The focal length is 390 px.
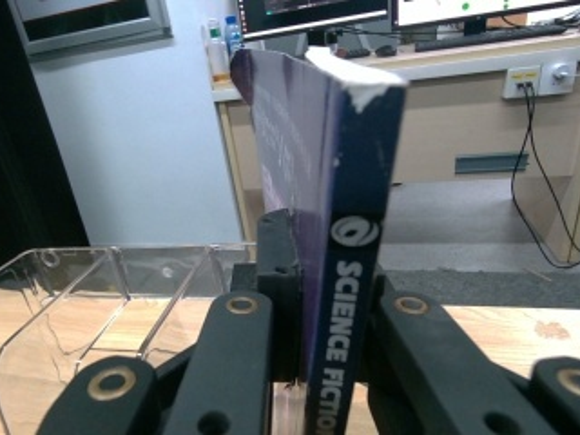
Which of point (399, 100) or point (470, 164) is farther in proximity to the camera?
point (470, 164)

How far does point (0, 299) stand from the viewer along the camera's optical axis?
27.5cm

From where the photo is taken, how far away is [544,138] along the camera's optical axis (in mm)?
1228

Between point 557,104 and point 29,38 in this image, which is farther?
point 29,38

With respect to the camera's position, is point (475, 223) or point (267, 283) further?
point (475, 223)

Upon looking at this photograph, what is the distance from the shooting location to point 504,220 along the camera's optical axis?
1645 mm

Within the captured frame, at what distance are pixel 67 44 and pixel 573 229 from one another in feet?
6.061

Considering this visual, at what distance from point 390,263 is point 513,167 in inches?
20.16

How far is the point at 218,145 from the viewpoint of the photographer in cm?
142.4

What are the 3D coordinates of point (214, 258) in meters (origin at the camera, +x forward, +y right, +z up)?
(0.269, -0.052, -0.028)

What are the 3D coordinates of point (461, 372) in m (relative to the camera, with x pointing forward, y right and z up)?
(0.058, 0.025, -0.022)

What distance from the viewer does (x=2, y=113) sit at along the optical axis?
1267 mm

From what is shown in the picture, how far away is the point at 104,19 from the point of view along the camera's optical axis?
4.245ft

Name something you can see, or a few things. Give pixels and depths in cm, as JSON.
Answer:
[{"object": "organizer", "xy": [102, 299], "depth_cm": 29.7}, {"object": "book", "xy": [338, 182], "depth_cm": 5.4}]

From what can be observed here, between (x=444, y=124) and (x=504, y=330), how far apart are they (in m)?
1.016

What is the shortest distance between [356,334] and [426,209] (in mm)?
1833

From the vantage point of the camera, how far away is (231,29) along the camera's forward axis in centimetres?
135.6

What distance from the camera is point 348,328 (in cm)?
6.5
